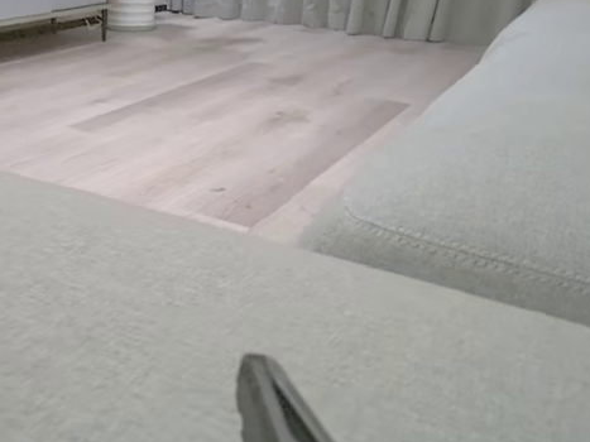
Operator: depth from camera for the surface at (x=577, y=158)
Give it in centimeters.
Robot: 60.5 cm
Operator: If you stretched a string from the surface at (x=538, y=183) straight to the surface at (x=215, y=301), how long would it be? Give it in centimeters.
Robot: 35.5 cm
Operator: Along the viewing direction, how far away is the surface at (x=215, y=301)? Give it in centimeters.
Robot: 27.3 cm
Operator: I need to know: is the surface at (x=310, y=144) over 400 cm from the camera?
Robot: no
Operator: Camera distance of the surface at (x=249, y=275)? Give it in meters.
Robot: 0.309 m
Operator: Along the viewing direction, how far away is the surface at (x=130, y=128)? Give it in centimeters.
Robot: 180.8 cm
